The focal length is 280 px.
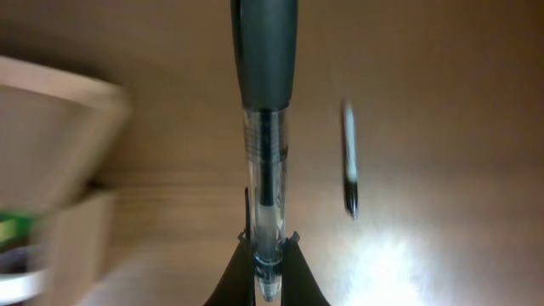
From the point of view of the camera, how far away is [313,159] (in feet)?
1.149

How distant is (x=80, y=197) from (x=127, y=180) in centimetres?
5.3

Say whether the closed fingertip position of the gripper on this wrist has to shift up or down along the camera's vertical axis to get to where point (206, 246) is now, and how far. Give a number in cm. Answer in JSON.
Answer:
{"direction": "down", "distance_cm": 8.8}

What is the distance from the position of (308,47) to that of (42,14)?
1.047 ft

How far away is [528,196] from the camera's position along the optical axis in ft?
1.192

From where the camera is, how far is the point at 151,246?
1.178ft

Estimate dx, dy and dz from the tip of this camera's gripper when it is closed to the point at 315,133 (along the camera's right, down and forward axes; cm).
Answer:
(5.8, -5.8, 25.2)

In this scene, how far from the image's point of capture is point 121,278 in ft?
1.192

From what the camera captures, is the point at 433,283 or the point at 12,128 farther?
the point at 433,283

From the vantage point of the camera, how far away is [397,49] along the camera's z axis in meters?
0.337

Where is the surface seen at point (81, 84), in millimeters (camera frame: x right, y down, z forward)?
(-208, -75, 302)

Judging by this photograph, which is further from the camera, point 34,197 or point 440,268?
point 440,268

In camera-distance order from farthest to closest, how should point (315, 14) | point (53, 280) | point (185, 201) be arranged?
point (185, 201), point (315, 14), point (53, 280)

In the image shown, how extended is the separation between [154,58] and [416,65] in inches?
12.65

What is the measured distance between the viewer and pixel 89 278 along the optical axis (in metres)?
0.345

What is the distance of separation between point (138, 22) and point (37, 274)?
11.65 inches

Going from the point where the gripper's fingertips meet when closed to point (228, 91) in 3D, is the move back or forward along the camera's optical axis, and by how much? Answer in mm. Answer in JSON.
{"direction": "forward", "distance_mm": 243}

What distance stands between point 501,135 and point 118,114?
48.7 centimetres

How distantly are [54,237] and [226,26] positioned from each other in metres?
0.285

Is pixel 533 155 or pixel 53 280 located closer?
pixel 53 280

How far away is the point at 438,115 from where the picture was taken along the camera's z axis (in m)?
0.347

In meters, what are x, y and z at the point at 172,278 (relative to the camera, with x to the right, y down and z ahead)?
(-0.128, 0.167, 0.365)

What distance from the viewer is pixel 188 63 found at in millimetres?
334

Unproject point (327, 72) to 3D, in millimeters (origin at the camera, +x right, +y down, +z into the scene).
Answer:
(72, -98, 338)

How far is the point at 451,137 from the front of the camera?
0.351m

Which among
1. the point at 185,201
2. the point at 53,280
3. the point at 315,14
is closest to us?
the point at 53,280

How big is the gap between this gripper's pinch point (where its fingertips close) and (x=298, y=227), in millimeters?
275
